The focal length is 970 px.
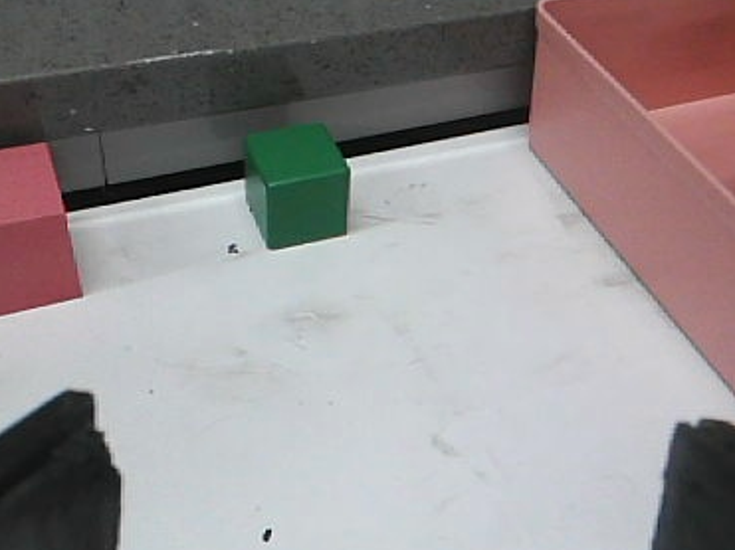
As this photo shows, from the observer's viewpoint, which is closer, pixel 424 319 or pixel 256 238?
pixel 424 319

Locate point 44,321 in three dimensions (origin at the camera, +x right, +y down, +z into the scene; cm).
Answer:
(-16.5, 2.4, 50.8)

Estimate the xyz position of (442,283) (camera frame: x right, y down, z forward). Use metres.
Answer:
(0.042, 0.005, 0.542)

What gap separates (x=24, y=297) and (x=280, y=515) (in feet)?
0.596

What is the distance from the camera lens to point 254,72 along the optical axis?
1.789ft

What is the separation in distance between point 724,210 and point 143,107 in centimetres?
30.9

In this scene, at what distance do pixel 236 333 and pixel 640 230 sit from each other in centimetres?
22.7

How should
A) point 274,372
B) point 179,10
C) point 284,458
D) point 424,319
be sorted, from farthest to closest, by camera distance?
point 179,10 → point 424,319 → point 274,372 → point 284,458

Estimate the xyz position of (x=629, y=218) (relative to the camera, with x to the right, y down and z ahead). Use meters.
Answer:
(0.146, -0.032, 0.538)

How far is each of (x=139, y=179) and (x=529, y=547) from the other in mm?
310

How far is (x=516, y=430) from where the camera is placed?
47.1 centimetres

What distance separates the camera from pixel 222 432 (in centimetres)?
46.3

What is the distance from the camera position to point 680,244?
49.7 centimetres

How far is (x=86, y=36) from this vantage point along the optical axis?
20.89 inches

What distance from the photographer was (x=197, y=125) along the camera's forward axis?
1.842 feet

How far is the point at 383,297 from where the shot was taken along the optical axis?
53.1 cm

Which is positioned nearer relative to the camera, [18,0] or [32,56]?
[32,56]

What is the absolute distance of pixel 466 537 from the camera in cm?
42.8

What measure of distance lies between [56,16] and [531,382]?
0.327m

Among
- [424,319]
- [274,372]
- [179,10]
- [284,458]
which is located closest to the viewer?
[284,458]

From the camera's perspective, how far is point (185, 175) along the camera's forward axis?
0.587 metres

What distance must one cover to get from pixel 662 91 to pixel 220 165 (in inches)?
12.07

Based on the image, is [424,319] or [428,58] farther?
[428,58]
